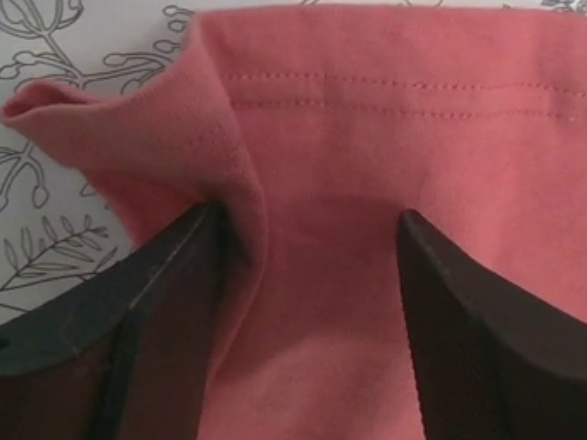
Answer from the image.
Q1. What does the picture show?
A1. Two dark gripper fingers are over a reddish-pink piece of fabric with a stitched hem, lying on a white surface with a dark leafy line pattern.

Q2. What direction, left or right, puts the gripper in line with the point located at [499, 152]?
A2. Right

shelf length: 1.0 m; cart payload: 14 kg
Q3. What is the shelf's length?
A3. 1.0 m

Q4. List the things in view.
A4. pink fabric, leaf-patterned surface, two dark gripper fingers

